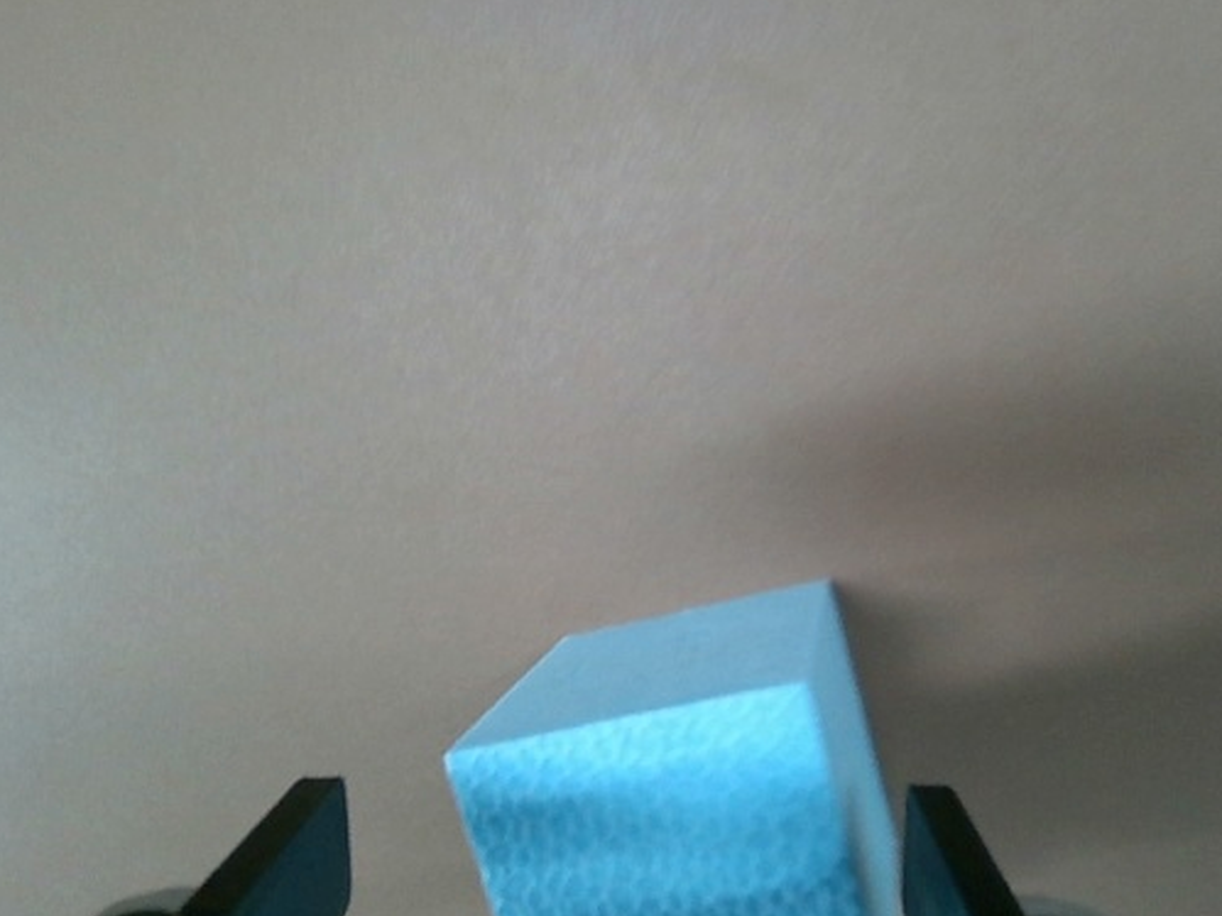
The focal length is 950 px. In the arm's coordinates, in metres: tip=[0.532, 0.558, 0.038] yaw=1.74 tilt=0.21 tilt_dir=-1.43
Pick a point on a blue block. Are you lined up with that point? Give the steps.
Blue block: pixel (679, 836)
Where the gripper would land: (634, 804)
Gap right in the image: about 0.014 m
Gap up in the image: about 0.009 m (measured in the arm's xy plane; from this camera angle, the point appears below the landing spot)
Image right, in the arm's axes = (cos(yaw), sin(yaw)) = (cos(1.74), sin(1.74)) = (-0.168, 0.986)
Image up, in the arm's axes = (-sin(yaw), cos(yaw)) = (-0.986, -0.168)
Move = gap right * image right + gap up * image up = 0.014 * (-0.168, 0.986) + 0.009 * (-0.986, -0.168) = (-0.011, 0.012) m
Target = tip + move = (0.532, 0.558) + (-0.011, 0.012) = (0.521, 0.570) m
Length of the move = sqrt((-0.011)^2 + 0.012^2) = 0.016 m
Lined up (within 0.02 m)? 0.016 < 0.02, so yes
